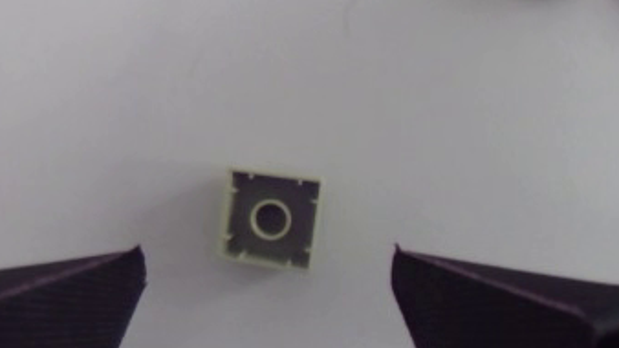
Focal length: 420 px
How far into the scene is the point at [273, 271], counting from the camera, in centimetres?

Approx. 15.6 centimetres.

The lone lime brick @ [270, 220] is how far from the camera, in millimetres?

Approx. 136 millimetres.

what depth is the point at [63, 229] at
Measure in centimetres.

Approx. 15.8 centimetres.

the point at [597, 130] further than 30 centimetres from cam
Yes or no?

No.

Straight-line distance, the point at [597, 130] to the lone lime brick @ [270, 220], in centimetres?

Approx. 14.7 centimetres.

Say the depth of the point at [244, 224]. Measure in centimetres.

Approx. 13.6 centimetres.

